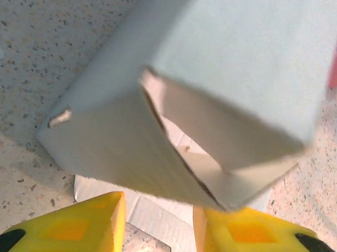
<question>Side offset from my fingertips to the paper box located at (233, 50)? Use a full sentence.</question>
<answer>The side offset from the fingertips to the paper box located at (233, 50) works out to 15 mm to the right.</answer>
